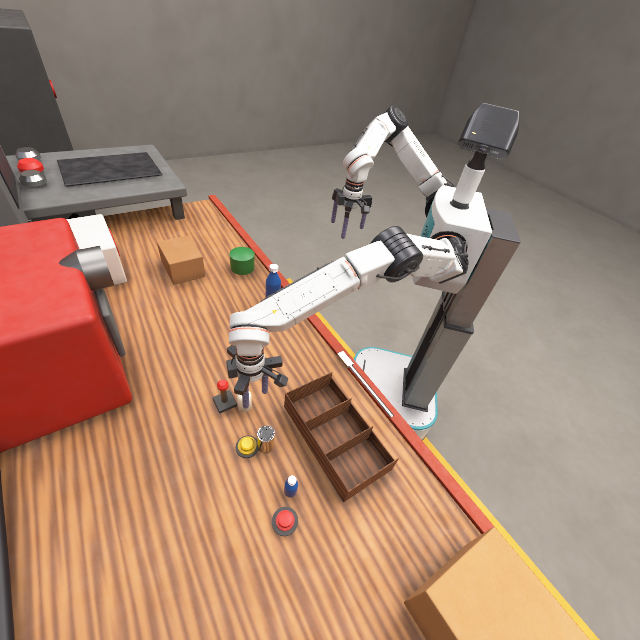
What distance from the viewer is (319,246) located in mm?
3379

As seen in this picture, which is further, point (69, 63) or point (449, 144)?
point (449, 144)

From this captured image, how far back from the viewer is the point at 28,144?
2251 millimetres

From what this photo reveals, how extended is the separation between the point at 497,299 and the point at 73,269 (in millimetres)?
3113

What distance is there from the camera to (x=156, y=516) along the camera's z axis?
35.11 inches

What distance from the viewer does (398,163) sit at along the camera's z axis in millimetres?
5196

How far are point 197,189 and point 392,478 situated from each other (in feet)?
12.37

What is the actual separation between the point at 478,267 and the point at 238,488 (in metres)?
1.08

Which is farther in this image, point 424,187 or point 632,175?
point 632,175

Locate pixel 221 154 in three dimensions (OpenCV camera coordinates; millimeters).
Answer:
(-1295, -2175, 4647)

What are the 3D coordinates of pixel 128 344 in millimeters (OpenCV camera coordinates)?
(-682, 87, 1259)

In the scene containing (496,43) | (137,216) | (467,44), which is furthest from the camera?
(467,44)

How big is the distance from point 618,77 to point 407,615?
593.3cm

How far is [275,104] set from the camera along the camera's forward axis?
15.123 feet

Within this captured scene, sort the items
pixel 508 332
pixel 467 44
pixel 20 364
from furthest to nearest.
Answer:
pixel 467 44
pixel 508 332
pixel 20 364

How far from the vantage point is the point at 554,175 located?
5.07 m

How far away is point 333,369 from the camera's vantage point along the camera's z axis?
1.29 m

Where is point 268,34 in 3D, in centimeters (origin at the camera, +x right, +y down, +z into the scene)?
(-59.1, -327.8, 405.9)

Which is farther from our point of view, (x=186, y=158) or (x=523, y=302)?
(x=186, y=158)

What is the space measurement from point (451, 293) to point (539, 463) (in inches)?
50.94

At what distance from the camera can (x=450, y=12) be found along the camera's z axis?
16.779 ft

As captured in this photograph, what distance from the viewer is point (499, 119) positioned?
1.03 meters

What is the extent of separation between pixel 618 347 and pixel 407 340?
177.9 cm
